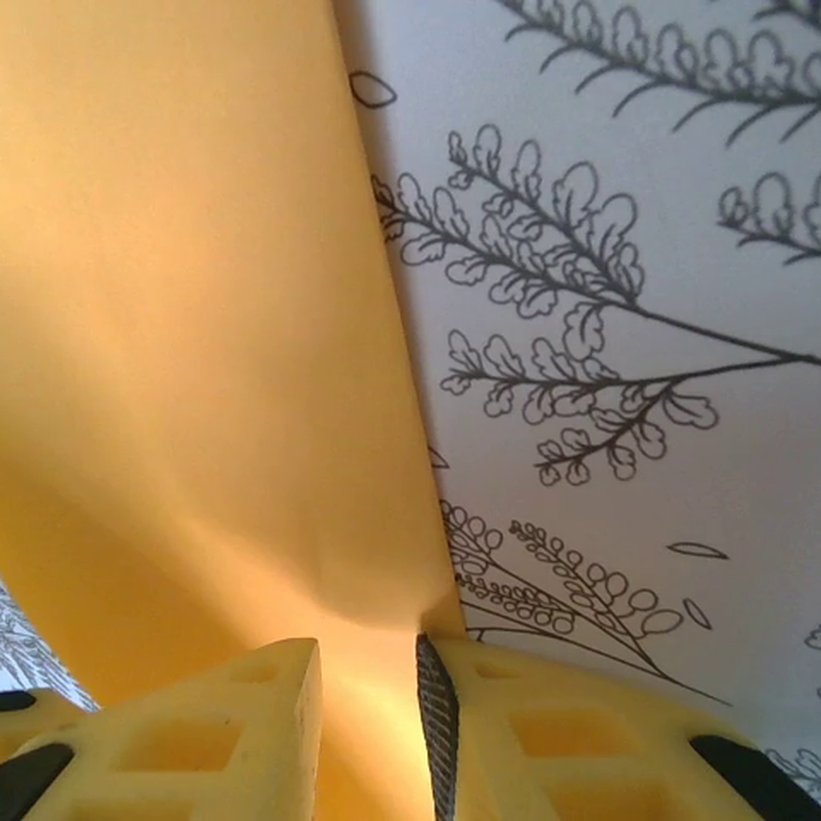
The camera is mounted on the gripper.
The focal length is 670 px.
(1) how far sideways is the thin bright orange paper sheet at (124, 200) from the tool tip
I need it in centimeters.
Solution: left by 3.1 cm
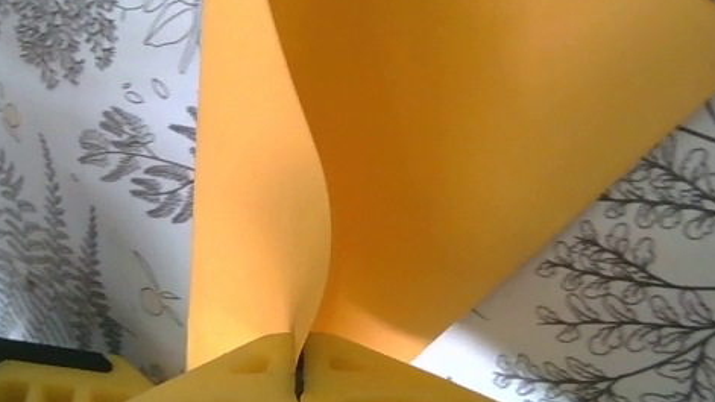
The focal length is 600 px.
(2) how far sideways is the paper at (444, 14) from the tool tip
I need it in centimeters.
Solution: right by 2.1 cm
